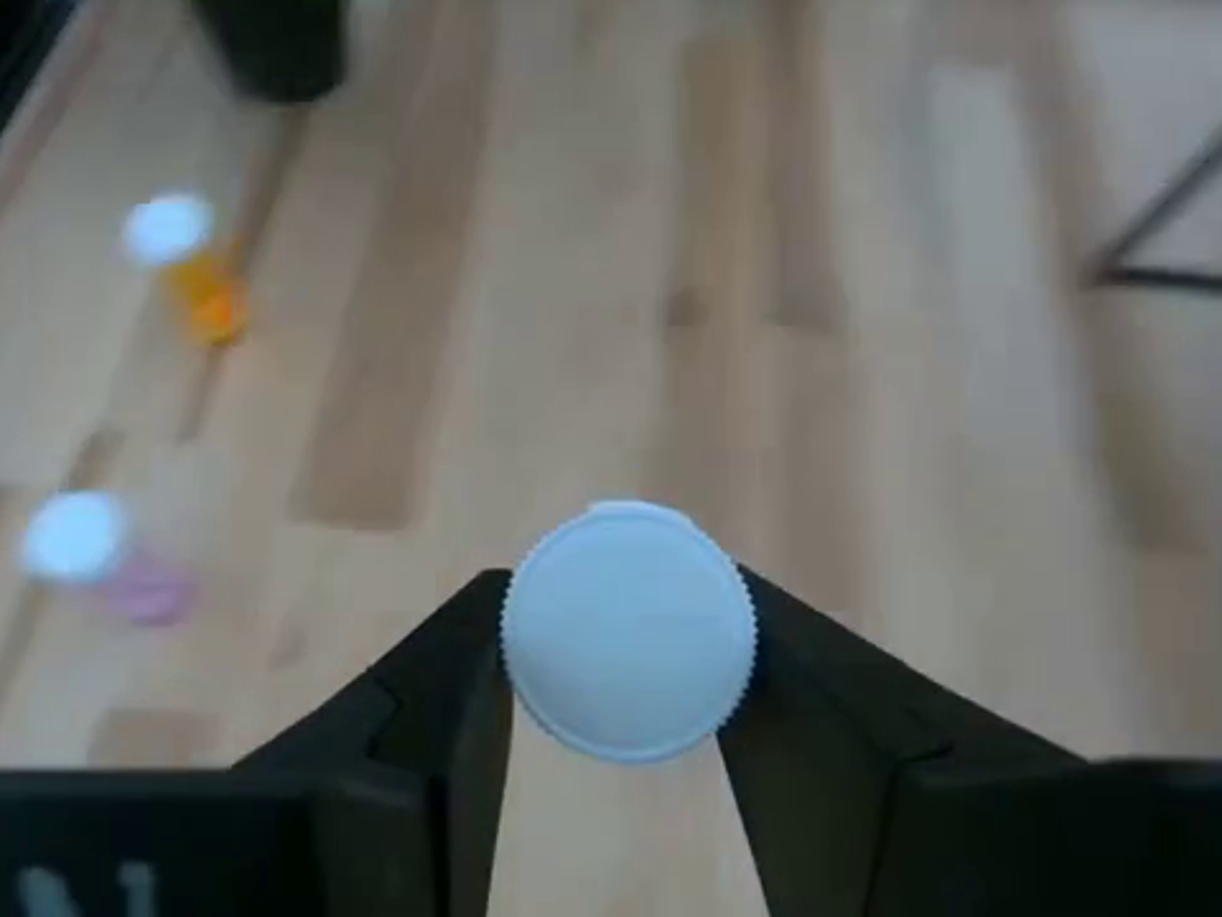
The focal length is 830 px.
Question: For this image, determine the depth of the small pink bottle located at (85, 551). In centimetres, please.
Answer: Close to 23.6 cm.

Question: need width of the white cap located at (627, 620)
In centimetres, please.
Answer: About 2.5 cm, judging by the image.

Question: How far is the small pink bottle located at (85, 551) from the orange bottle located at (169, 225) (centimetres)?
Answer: Estimated: 12.4 cm.

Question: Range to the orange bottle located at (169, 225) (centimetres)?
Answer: 29.3 cm or so.

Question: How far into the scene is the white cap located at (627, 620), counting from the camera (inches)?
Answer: 3.3 in from the camera.

